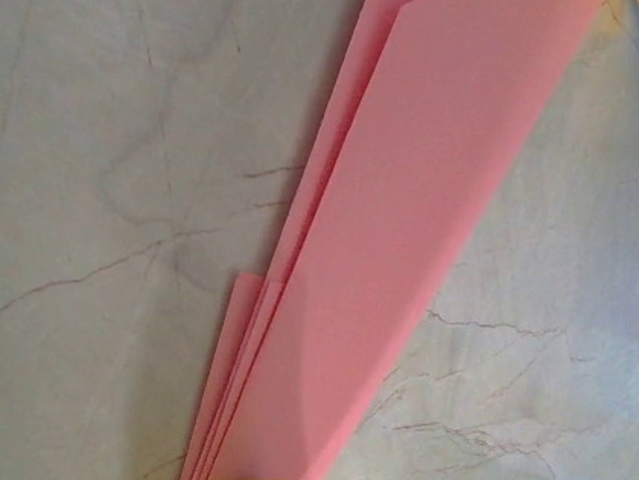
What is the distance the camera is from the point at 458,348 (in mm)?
132

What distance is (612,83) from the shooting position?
0.169 m

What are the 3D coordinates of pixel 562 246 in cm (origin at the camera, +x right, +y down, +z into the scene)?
(6.4, 0.2, 16.5)

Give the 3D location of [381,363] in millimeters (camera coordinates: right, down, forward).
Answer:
(11, 23, 110)

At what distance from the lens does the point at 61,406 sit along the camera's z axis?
2.52 inches

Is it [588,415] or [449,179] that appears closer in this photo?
[449,179]

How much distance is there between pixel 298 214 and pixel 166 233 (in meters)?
0.023

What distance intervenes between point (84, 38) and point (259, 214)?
3.2cm

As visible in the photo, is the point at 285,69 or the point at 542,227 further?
the point at 542,227

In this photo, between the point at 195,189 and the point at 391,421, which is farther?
the point at 391,421

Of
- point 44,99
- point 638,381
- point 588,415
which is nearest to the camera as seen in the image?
point 44,99

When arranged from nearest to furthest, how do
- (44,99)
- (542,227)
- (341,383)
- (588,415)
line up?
(44,99) → (341,383) → (542,227) → (588,415)

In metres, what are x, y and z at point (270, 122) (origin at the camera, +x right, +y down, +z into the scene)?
(-0.007, -0.015, 0.081)

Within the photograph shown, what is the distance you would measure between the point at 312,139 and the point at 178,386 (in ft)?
0.129

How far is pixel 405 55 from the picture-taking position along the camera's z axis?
100 mm

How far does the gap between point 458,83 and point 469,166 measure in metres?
0.017

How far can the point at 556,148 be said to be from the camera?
0.150 m

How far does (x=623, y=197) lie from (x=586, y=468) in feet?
0.336

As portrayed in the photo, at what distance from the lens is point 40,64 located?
0.188 ft

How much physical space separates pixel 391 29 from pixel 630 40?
10.8 centimetres

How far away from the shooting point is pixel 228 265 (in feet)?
0.260

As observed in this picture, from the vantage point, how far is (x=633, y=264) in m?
0.216

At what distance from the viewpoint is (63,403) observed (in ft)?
0.210
